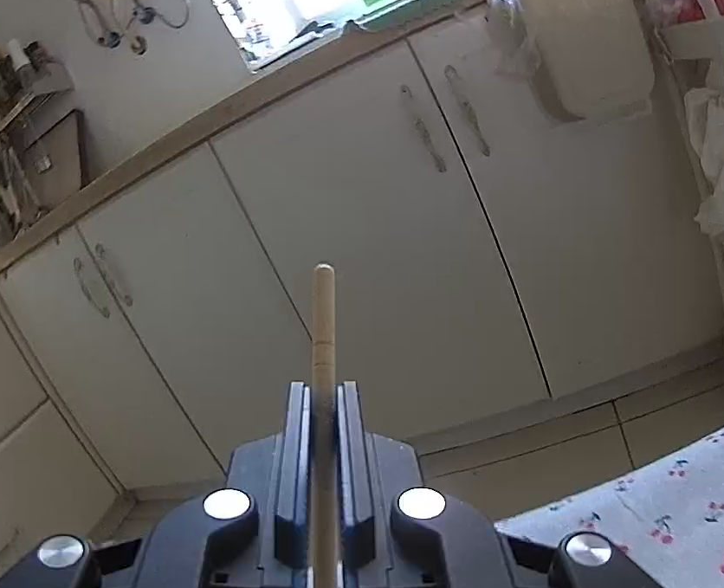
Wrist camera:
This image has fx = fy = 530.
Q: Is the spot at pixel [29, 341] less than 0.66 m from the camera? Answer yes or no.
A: No.
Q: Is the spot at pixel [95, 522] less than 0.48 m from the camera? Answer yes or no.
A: No.
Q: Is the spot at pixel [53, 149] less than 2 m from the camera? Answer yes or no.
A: Yes.
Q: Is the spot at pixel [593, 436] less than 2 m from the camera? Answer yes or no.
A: Yes.
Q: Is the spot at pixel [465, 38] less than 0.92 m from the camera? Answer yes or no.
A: Yes.
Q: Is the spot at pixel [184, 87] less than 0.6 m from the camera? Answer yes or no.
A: No.
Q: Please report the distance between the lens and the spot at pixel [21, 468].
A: About 1.026 m.
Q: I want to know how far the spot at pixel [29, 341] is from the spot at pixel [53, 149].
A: The distance is about 0.639 m.
